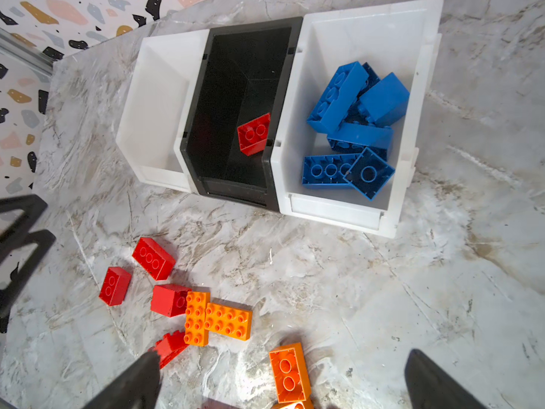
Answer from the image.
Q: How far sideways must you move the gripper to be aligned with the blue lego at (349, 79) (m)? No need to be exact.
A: Right: 0.07 metres
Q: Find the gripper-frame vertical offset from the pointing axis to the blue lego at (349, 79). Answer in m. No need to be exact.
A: Up: 0.09 metres
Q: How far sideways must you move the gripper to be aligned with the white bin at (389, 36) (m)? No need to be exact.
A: Right: 0.10 metres
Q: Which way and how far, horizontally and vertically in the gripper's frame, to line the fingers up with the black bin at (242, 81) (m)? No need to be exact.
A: Left: 0.05 metres / up: 0.09 metres
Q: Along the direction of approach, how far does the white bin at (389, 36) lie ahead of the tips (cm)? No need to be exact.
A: 22 centimetres
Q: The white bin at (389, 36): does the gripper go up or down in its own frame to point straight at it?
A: Up
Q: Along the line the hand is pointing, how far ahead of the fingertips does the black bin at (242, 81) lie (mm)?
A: 333 millimetres
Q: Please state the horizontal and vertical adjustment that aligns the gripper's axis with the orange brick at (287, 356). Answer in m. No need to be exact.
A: Right: 0.01 metres / down: 0.16 metres
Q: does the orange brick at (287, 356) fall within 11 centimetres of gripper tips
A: No
